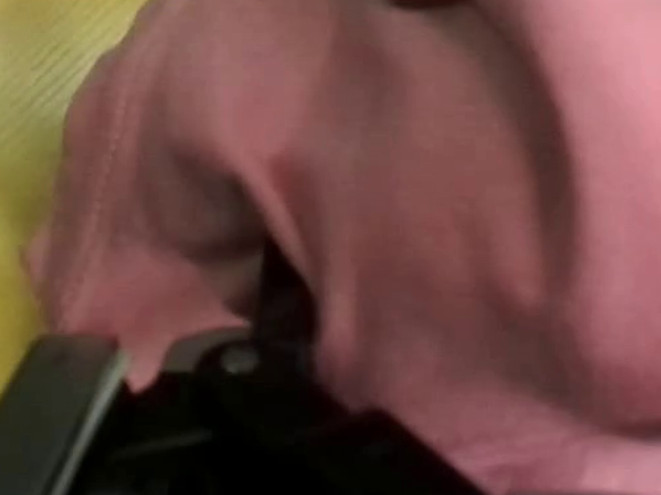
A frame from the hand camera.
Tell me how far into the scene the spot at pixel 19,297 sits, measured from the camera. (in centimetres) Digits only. 60.7
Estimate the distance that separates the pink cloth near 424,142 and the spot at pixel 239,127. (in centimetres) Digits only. 3.2
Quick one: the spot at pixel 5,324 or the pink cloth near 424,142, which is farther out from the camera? spot at pixel 5,324
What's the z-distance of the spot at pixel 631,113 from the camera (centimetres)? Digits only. 13.1
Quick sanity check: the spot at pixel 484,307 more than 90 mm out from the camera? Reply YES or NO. YES
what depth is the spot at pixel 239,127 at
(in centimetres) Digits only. 16.2
